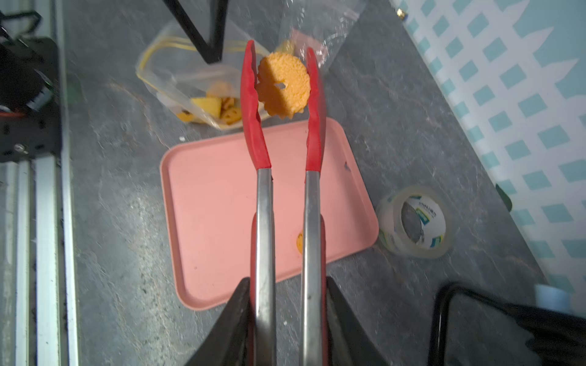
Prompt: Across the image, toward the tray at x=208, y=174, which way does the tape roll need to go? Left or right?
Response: left

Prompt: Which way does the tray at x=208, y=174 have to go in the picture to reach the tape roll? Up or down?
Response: down

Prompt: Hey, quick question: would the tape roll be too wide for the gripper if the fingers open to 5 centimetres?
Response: yes

